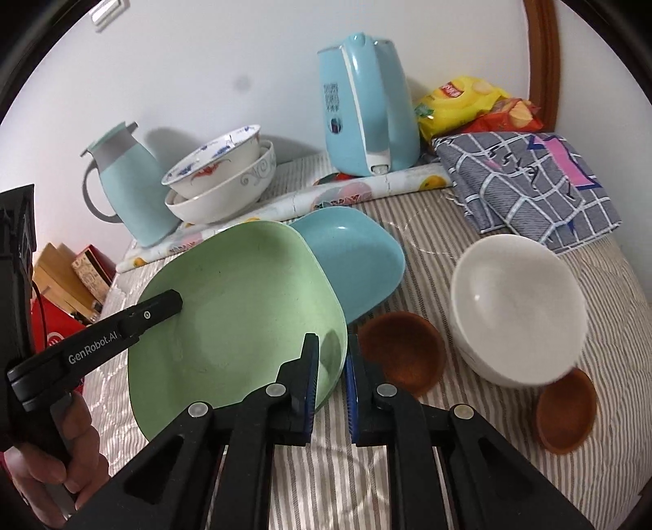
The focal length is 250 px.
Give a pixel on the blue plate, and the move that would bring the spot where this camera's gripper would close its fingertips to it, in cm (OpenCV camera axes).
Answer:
[354, 261], offset (2.3, -5.3, 12.7)

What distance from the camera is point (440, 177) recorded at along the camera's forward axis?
11.25 inches

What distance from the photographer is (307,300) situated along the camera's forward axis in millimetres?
156

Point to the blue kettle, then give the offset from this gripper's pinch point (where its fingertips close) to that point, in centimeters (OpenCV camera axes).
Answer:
[366,110], offset (3.6, -20.9, 8.6)

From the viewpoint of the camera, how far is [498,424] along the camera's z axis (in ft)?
0.461

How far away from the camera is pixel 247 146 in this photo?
11.79 inches

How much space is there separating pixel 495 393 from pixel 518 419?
0.034m

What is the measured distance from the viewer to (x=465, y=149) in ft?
0.790

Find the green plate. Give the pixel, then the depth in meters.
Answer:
(236, 310), 0.177 meters

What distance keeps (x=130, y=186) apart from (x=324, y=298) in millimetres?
415

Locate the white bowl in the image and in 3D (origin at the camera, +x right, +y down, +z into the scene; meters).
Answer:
[517, 305], at (0.175, 0.027, 0.187)

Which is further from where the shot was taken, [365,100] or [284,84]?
[284,84]

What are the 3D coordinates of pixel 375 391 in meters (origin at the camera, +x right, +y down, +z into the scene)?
(0.014, 0.037, 0.075)

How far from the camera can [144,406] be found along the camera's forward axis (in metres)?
0.114

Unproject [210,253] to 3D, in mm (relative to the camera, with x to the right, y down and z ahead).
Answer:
(-91, -18, 173)

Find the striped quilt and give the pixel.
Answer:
[428,252]

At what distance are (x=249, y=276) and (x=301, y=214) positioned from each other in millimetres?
164

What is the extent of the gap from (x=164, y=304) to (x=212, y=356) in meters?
0.053

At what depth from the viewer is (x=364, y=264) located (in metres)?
0.250

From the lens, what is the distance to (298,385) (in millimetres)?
81

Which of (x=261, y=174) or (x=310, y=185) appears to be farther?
(x=310, y=185)

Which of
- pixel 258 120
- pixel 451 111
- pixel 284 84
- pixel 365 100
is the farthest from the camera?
pixel 258 120
